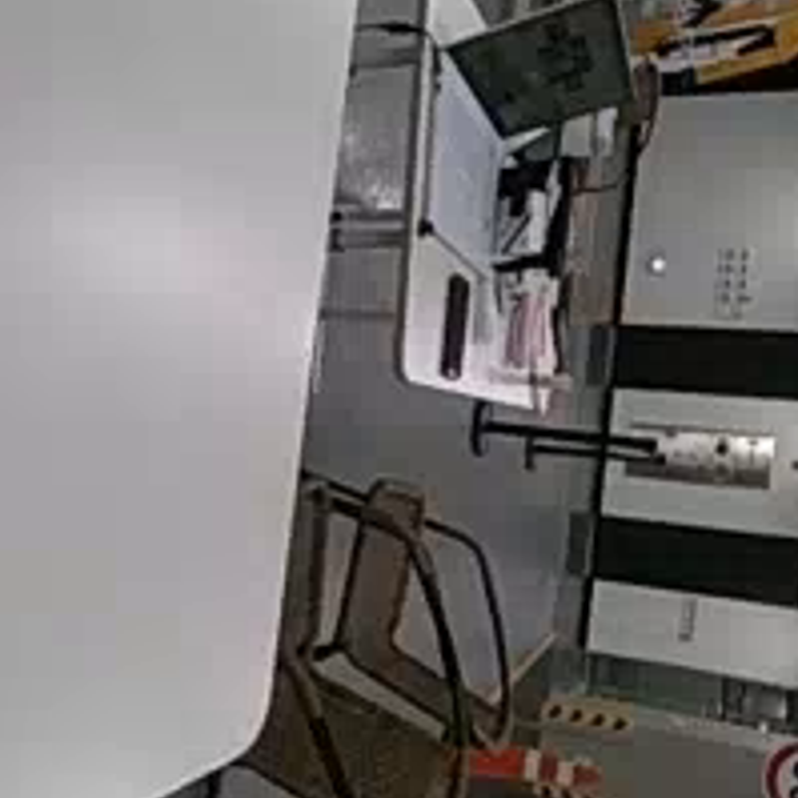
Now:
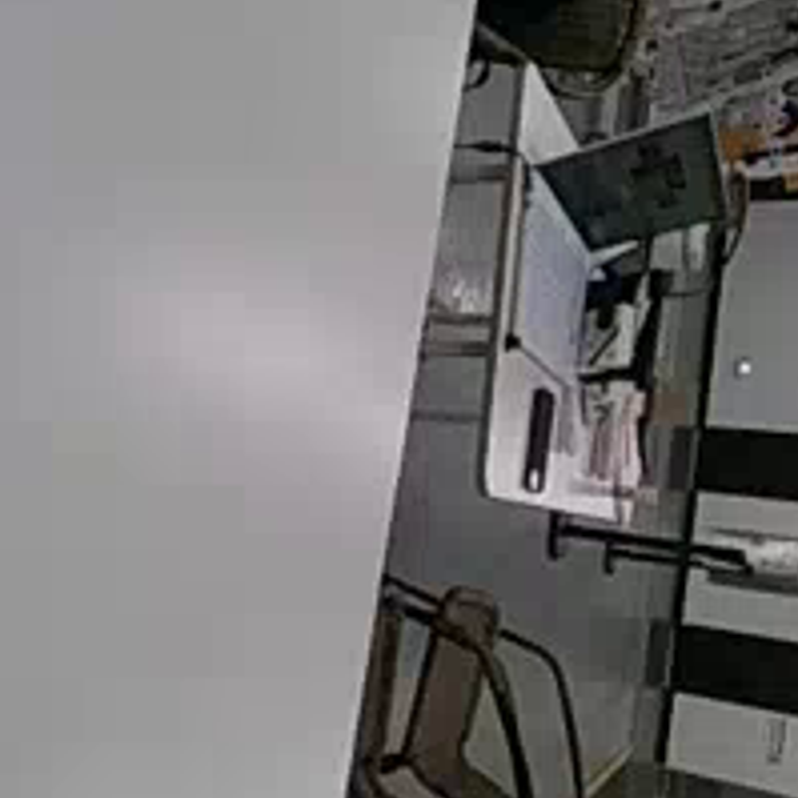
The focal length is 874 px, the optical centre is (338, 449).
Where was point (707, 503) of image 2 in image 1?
[623, 399]
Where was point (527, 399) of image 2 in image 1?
[442, 286]
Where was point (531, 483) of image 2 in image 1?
[448, 371]
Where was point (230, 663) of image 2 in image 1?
[157, 522]
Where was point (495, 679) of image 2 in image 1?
[421, 564]
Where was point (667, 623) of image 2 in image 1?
[587, 514]
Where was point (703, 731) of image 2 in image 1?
[621, 615]
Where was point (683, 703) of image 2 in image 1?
[602, 589]
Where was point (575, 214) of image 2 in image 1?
[485, 98]
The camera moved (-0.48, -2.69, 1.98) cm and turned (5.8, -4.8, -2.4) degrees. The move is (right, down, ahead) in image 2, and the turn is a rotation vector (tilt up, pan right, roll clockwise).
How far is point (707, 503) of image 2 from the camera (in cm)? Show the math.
Match in image 1: (623, 399)
Lens distortion: small
Corrected for the turn = (623, 399) rotated by (-5.8, 4.8, 2.4) degrees = (707, 501)
Parallax in y = 501 - 503 = -2 px, too small to triangulate
Depth by eye ≈ 930.7 cm
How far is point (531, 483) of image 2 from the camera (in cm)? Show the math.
Match in image 1: (448, 371)
Lens distortion: small
Corrected for the turn = (448, 371) rotated by (-5.8, 4.8, 2.4) degrees = (524, 465)
Parallax in y = 465 - 483 = -18 px
Pixels from centre = 465 - 449 = 16 px
Depth = (focal length · move down - pixels from centre · move ahead) / parallax = (874 · (-2.69) - 16 · 1.98) / (-18) = (-2351.06 - 31.68) / (-18) = -2382.74 / (-18) = 132.4 cm
